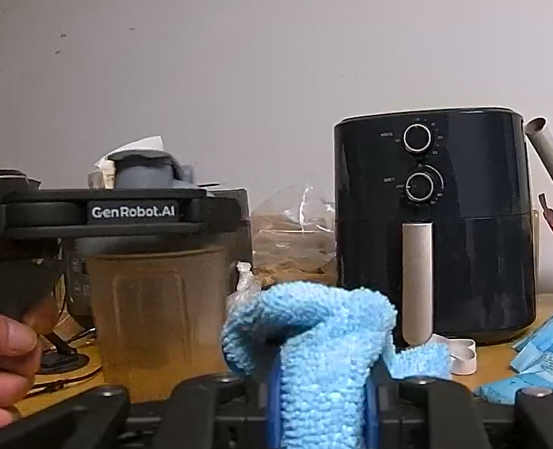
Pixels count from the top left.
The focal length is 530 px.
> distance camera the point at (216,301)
0.31 meters.
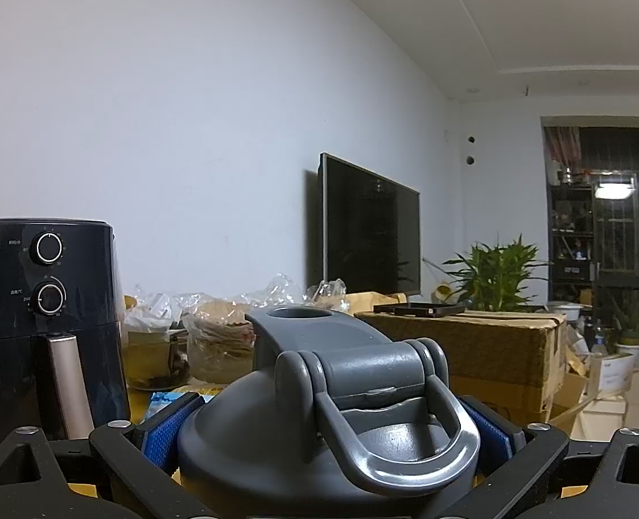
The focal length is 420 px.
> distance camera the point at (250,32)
1.36 meters.
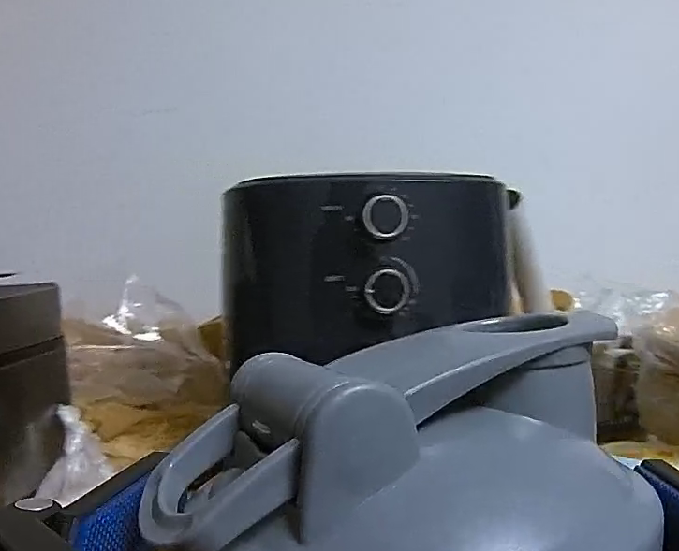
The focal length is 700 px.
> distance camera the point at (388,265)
0.54 meters.
